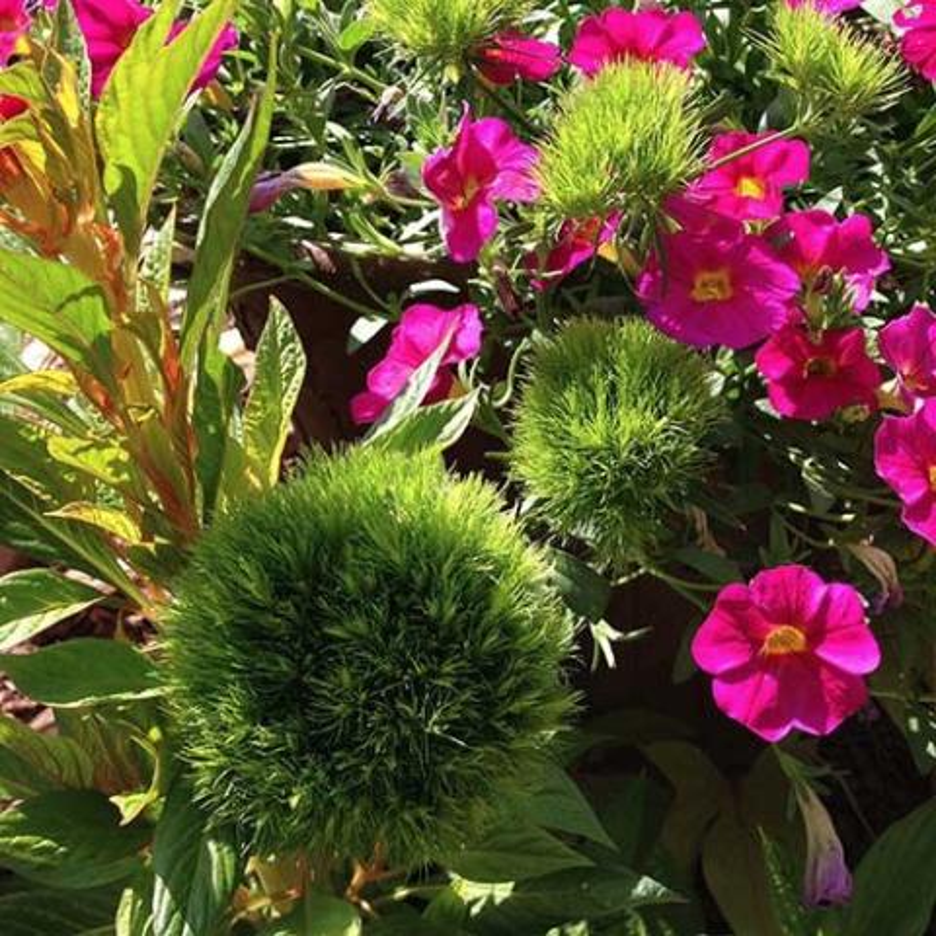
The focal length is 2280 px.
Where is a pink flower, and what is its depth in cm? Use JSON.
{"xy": [788, 652], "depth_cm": 40.6}
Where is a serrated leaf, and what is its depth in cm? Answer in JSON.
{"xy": [225, 221], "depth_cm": 38.1}
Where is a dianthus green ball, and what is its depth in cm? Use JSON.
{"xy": [365, 660], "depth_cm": 34.8}
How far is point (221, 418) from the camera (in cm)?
39.8
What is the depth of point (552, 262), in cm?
44.6
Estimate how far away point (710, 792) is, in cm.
53.0
